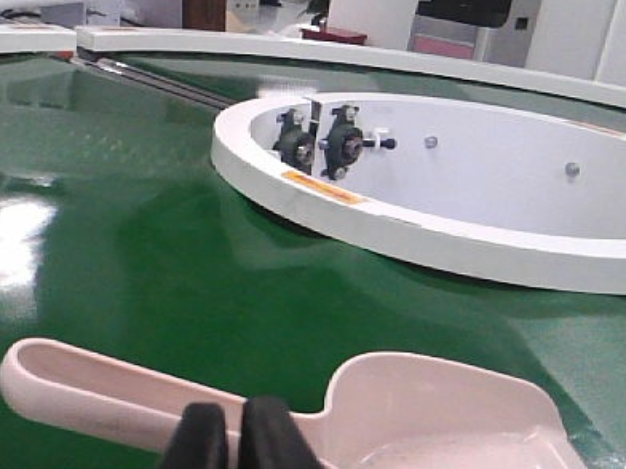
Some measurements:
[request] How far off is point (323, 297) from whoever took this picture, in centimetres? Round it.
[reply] 57 centimetres
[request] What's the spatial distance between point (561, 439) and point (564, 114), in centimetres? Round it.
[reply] 116 centimetres
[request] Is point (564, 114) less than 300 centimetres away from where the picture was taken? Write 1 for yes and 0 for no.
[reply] 1
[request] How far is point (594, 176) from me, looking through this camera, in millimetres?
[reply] 1123 millimetres
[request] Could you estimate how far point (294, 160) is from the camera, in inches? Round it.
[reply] 40 inches
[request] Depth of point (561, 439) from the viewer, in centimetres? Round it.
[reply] 44 centimetres
